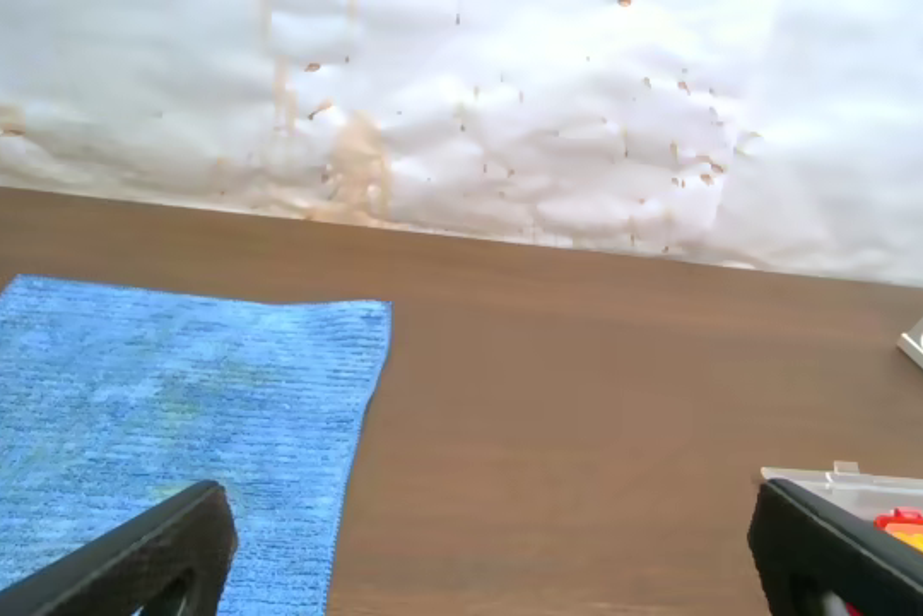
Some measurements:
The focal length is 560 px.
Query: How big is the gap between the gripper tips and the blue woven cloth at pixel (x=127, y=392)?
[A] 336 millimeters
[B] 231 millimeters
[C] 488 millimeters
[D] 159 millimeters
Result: A
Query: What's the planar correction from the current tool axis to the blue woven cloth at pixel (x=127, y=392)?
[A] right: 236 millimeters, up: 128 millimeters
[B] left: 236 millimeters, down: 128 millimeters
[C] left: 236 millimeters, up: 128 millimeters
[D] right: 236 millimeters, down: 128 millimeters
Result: B
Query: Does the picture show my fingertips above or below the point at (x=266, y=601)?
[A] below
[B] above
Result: B
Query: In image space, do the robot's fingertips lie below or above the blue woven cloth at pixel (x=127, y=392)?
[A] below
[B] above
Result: A
